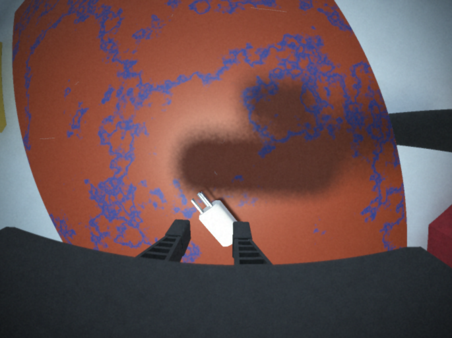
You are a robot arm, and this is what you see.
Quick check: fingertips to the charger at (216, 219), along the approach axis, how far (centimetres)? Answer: 9.7cm
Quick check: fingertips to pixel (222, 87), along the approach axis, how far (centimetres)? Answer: 12.2cm
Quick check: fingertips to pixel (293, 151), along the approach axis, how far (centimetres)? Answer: 12.1cm
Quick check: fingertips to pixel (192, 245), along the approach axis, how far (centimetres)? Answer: 12.6cm
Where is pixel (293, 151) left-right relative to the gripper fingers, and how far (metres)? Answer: 0.079m to the right
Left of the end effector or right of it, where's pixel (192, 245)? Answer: Left
